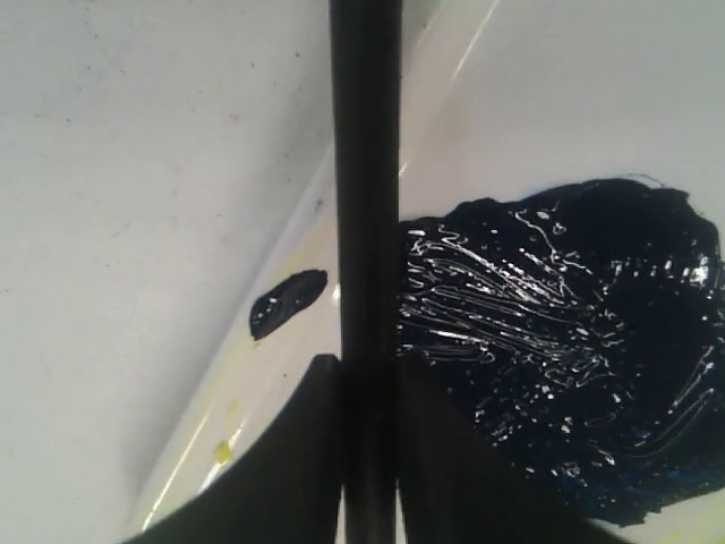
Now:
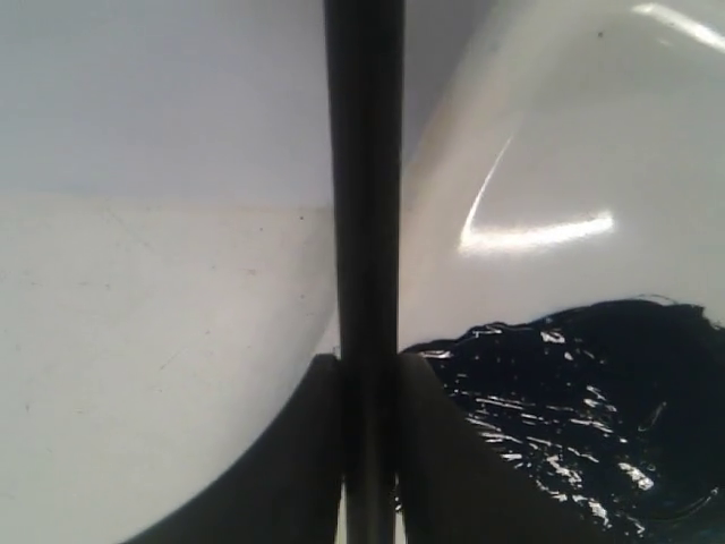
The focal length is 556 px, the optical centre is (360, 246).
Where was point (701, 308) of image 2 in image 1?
[686, 194]
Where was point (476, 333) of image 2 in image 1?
[465, 211]
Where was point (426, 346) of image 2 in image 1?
[413, 224]
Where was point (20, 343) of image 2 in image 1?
out of view
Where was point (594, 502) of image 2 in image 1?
[565, 426]
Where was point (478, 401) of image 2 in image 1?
[459, 296]
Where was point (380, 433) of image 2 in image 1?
moved
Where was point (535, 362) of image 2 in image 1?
[521, 249]
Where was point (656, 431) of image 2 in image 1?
[635, 340]
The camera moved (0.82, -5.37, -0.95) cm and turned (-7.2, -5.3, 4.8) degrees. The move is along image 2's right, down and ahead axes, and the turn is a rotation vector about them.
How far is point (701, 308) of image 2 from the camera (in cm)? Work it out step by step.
In image 1: (686, 194)
Lens distortion: small
Corrected for the turn = (686, 194) rotated by (7.2, 5.3, -4.8) degrees = (759, 85)
Shift in y = 85 - 308 = -223 px
Pixels from centre = 85 - 246 = -161 px
Depth = (focal length * move down - pixels from centre * move ahead) / shift = (556 * (-5.37) - (-161) * (-0.95)) / (-223) = (-2985.72 - 152.95) / (-223) = -3138.67 / (-223) = 14.1 cm
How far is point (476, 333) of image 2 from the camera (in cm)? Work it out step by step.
In image 1: (465, 211)
Lens distortion: small
Corrected for the turn = (465, 211) rotated by (7.2, 5.3, -4.8) degrees = (515, 127)
Shift in y = 127 - 333 = -206 px
Pixels from centre = 127 - 246 = -119 px
Depth = (focal length * move down - pixels from centre * move ahead) / shift = (556 * (-5.37) - (-119) * (-0.95)) / (-206) = (-2985.72 - 113.05) / (-206) = -3098.77 / (-206) = 15.0 cm
